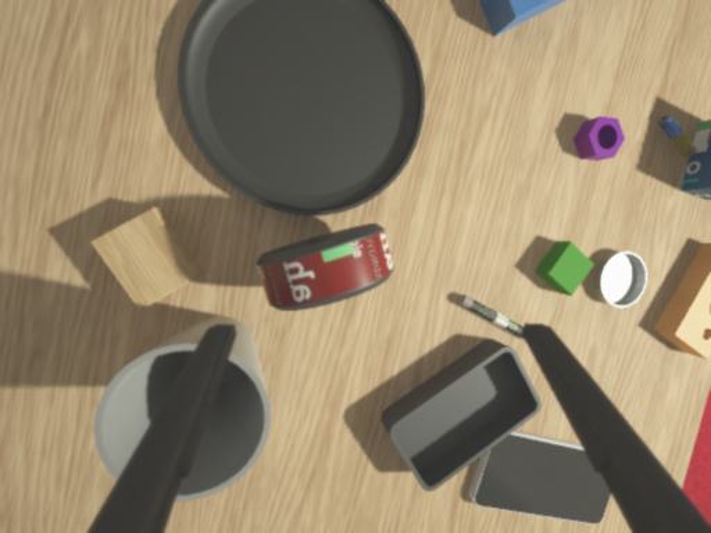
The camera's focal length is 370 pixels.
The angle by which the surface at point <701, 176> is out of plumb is 0°.
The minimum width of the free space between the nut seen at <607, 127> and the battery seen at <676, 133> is 0.055 m.
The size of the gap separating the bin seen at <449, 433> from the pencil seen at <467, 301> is 0.012 m.
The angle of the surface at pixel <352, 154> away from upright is 90°.
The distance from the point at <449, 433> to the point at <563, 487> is 0.133 m.
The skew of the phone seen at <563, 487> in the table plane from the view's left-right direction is 18°.
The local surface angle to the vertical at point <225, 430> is 6°.
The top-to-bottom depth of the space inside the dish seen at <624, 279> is 0.008 m.
